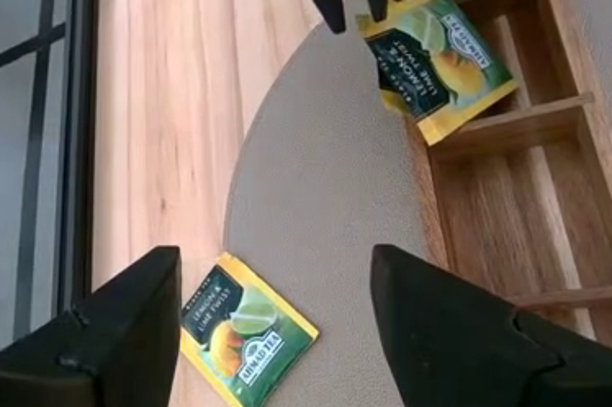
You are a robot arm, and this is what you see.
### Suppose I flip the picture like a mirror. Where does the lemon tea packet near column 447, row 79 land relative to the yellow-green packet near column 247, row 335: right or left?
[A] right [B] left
B

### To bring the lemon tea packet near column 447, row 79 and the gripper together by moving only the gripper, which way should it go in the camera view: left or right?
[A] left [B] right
B

